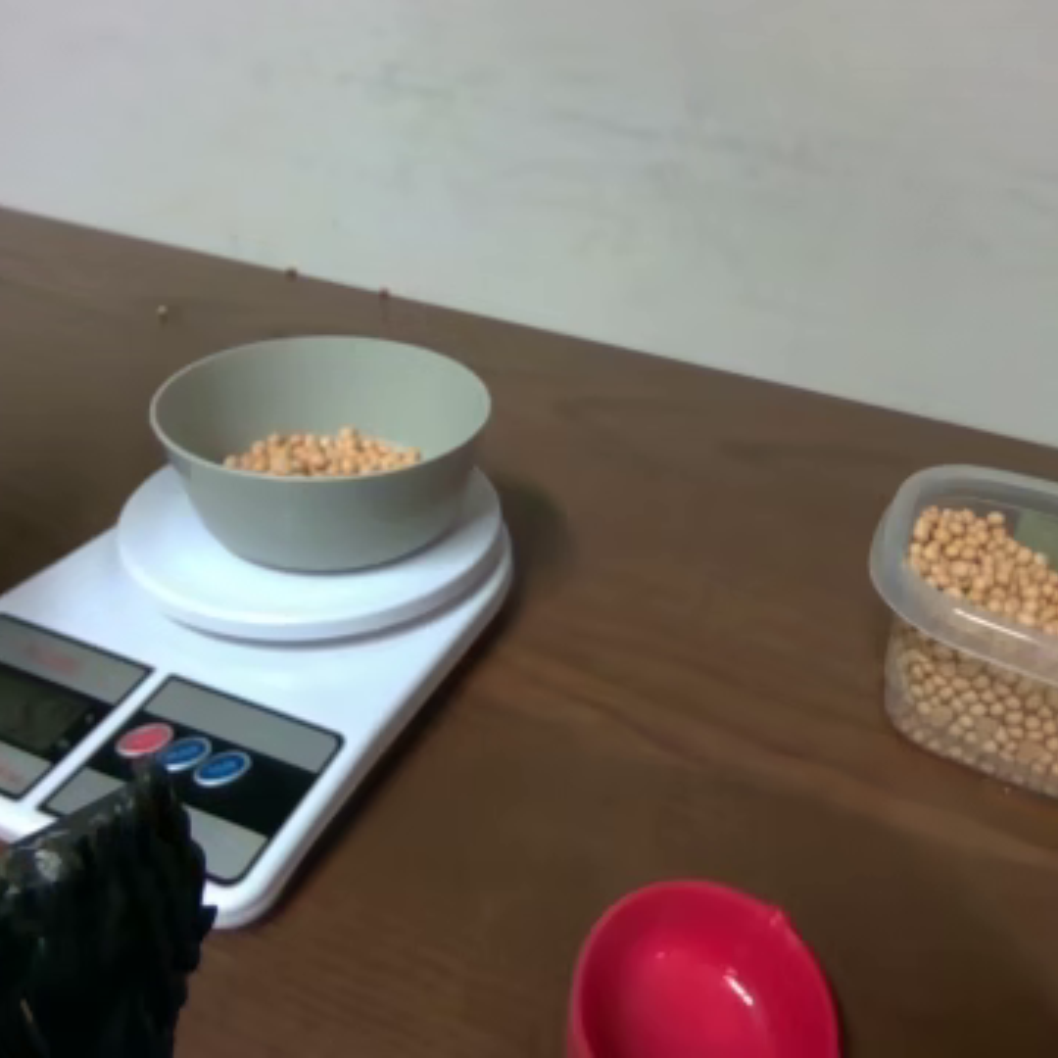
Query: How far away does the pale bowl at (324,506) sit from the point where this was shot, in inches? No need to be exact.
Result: The camera is 12 in from the pale bowl at (324,506).
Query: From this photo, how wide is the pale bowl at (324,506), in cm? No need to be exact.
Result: It measures about 10 cm.
